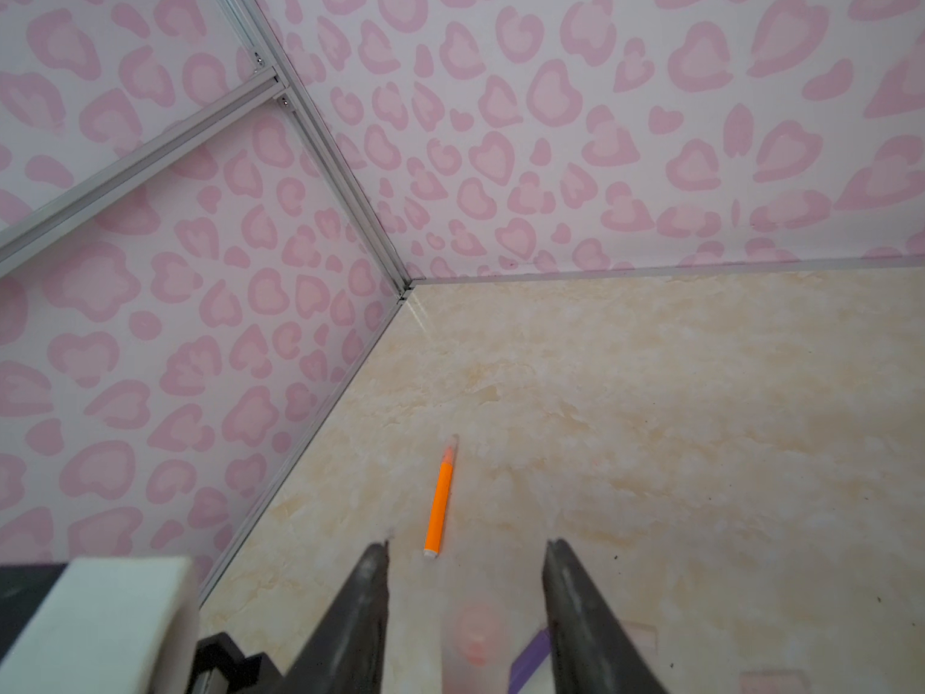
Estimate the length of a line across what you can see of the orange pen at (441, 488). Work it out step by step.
Physical size ≈ 13.3 cm
Endpoints: (430, 557), (450, 437)
Apparent size = √((450 − 430)² + (557 − 437)²) = 122 px
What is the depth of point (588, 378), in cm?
50.3
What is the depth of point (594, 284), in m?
0.612
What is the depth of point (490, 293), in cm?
70.4
